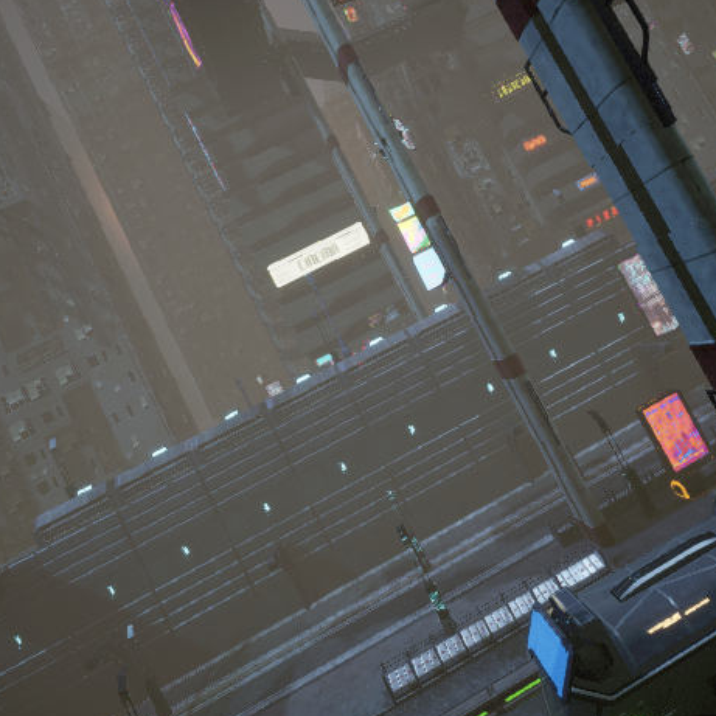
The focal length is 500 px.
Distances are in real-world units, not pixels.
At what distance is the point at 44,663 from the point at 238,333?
45.3 metres

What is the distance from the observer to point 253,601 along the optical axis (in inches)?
1440

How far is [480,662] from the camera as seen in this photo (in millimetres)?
21924

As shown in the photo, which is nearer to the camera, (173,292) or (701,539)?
(701,539)

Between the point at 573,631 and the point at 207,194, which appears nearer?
the point at 573,631

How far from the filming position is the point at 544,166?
47073 mm

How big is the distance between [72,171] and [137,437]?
112 feet

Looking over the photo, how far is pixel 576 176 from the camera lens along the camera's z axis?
156ft

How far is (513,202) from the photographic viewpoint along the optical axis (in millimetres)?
50086

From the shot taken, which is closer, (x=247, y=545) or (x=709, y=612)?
(x=709, y=612)

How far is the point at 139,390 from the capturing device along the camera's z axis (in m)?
50.7

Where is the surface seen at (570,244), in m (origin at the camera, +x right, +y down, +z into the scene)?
(17.02, -9.14, 38.24)

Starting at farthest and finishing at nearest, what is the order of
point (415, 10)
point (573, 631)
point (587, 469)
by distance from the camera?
1. point (415, 10)
2. point (587, 469)
3. point (573, 631)

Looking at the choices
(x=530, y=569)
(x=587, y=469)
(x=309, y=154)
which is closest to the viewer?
(x=530, y=569)

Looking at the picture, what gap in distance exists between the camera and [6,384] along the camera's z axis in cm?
5060

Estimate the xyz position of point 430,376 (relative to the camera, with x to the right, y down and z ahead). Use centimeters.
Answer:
(552, 123, 3705)

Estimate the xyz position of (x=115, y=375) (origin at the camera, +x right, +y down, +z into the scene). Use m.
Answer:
(-23.89, 1.42, 50.76)

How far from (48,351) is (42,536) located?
21.9 m

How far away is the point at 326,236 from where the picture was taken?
48163 millimetres

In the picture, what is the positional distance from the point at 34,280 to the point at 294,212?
25585mm

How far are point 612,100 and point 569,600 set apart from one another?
42.0ft

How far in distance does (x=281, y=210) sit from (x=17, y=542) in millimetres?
41083

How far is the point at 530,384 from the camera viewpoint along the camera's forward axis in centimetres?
2336
